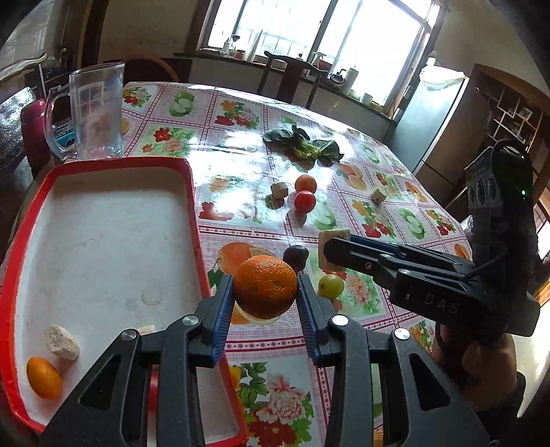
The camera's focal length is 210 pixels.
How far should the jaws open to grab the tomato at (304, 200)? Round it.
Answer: 3 cm
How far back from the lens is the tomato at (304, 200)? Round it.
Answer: 28 cm
